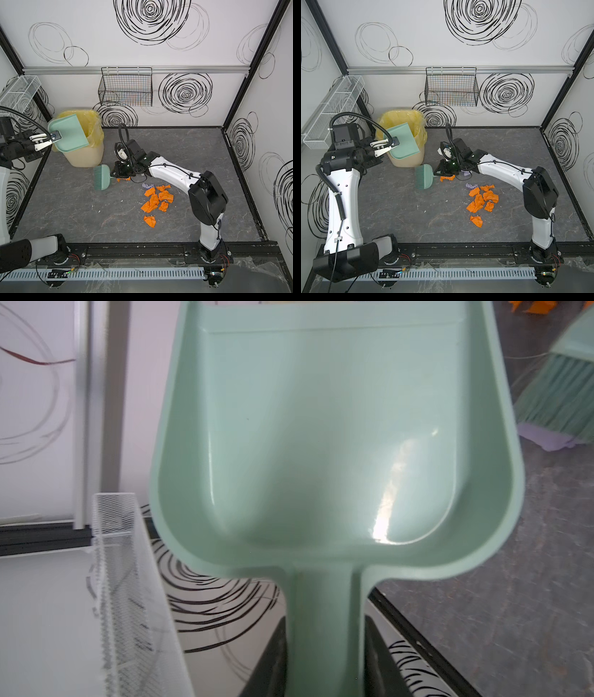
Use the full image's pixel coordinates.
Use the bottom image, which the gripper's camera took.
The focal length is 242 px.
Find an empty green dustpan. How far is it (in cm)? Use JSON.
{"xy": [335, 438], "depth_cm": 12.0}
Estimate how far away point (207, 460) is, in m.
0.123
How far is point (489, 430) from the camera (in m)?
0.097
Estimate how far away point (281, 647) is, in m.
0.074
